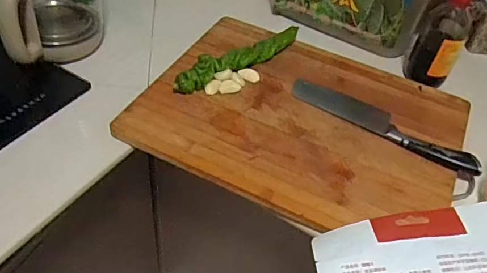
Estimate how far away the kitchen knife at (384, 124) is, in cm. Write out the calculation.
Edges: (294, 82), (482, 171)
Actual size across the view ≈ 30.6 cm
Apparent size = √((482 − 294)² + (171 − 82)²) = 208 px
Focal length ≈ 440 px
Distance = focal length × actual size / apparent size = 440 × 30.6 / 208 = 64.7 cm
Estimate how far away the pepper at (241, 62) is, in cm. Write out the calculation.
Edges: (173, 84), (298, 29)
Actual size across the view ≈ 22.4 cm
Apparent size = √((298 − 173)² + (84 − 29)²) = 137 px
Distance = focal length × actual size / apparent size = 440 × 22.4 / 137 = 71.9 cm
